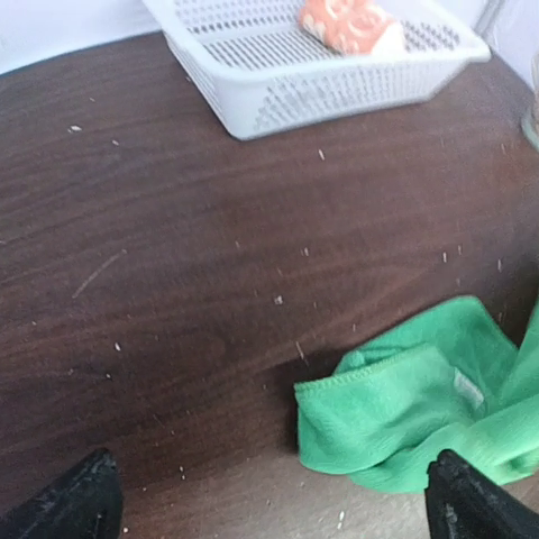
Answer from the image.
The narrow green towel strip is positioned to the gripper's right.
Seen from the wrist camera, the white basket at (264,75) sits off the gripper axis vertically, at one hundred nineteen millimetres up.
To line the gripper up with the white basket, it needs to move seven millimetres to the left.
